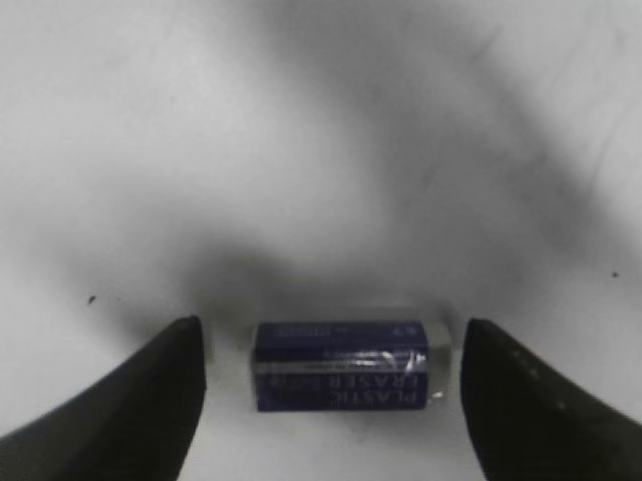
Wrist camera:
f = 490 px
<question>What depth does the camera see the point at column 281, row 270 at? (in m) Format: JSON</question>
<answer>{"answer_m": 0.126}</answer>
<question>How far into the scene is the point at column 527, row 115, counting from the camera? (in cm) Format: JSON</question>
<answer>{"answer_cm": 11.4}</answer>
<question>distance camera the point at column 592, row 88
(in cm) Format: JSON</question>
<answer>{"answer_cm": 11.2}</answer>
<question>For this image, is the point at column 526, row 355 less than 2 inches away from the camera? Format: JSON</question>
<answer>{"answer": false}</answer>
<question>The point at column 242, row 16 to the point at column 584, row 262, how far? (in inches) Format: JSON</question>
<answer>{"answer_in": 4.0}</answer>
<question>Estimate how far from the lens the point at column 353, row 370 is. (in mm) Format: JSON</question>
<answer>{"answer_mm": 124}</answer>
